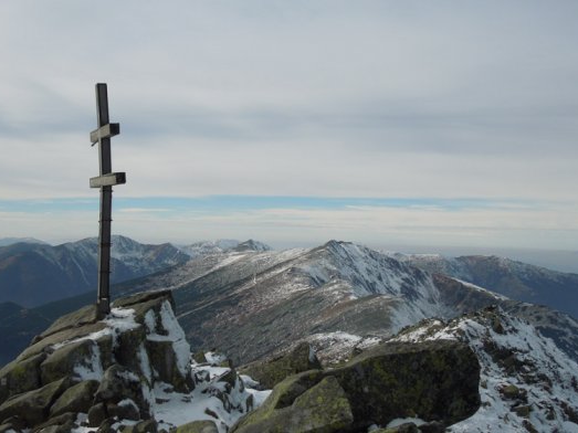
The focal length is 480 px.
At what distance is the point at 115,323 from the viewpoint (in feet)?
64.8

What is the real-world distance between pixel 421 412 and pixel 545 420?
24705 mm

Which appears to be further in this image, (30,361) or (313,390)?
(30,361)

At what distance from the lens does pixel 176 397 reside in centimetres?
1881

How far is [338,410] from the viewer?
11453mm

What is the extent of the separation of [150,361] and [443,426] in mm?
11787

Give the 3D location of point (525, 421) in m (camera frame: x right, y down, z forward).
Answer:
(14.61, 12.75, 30.84)

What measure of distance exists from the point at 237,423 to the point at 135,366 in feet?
22.2

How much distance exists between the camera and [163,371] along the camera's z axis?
19429 millimetres

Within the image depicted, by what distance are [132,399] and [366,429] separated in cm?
818

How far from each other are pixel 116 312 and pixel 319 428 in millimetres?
13257

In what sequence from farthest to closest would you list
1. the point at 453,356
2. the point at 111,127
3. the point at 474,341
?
the point at 474,341 → the point at 111,127 → the point at 453,356

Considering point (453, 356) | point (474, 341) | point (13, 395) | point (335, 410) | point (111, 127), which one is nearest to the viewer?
point (335, 410)

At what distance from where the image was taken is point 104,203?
69.3 feet

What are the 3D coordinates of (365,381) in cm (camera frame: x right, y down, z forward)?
(206, 452, 1323)

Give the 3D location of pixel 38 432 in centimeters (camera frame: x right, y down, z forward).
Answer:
(-791, 681, 1450)

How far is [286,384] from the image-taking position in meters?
12.9

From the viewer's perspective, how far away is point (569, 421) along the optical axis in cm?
3606

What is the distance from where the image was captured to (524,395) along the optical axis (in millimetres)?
34488

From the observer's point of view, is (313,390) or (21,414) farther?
(21,414)

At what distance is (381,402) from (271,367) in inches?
471

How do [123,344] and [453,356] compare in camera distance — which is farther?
[123,344]

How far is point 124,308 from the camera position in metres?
21.9
